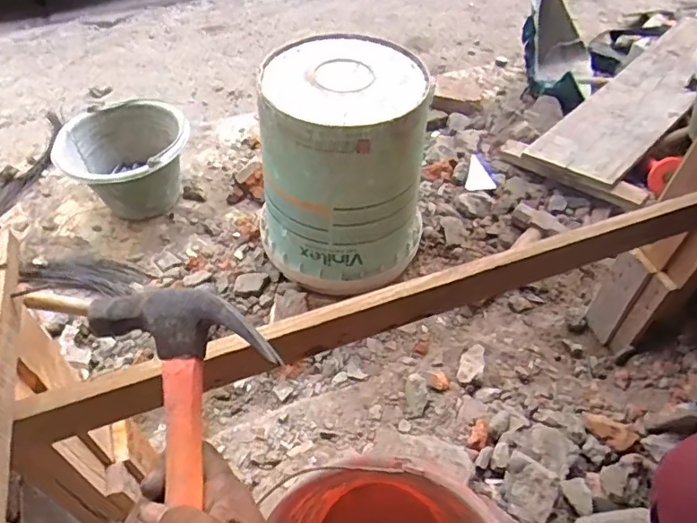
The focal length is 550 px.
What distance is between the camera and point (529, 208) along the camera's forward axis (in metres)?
1.130

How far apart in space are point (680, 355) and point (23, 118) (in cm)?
189.8

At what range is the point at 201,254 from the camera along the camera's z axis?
1.122m

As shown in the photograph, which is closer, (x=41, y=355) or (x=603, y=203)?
(x=41, y=355)

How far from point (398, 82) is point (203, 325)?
639 mm

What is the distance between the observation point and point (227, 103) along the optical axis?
1.839m

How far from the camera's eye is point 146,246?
1144 millimetres

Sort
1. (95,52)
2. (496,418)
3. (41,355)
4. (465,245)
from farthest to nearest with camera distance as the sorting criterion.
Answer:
1. (95,52)
2. (465,245)
3. (496,418)
4. (41,355)

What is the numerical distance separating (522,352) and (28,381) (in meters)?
0.741

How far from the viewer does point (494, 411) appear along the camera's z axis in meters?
0.849

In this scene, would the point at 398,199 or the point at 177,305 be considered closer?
the point at 177,305

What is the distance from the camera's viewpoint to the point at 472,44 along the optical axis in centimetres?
219.8

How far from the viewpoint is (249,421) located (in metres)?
0.864

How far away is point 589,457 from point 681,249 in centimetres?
32.8

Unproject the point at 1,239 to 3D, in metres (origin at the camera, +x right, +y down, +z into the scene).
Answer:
(-0.264, -0.017, 0.416)

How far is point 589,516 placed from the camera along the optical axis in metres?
0.699

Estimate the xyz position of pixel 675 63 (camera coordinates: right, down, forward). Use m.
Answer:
(0.875, -0.530, 1.462)

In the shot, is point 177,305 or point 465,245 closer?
point 177,305

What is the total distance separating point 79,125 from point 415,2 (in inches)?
67.70

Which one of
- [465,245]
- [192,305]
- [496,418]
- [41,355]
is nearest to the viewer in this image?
[192,305]

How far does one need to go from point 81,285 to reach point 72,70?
1.276 m

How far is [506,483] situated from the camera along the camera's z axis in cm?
74.6

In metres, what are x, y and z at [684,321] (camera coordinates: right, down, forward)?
(0.573, 0.102, 0.934)
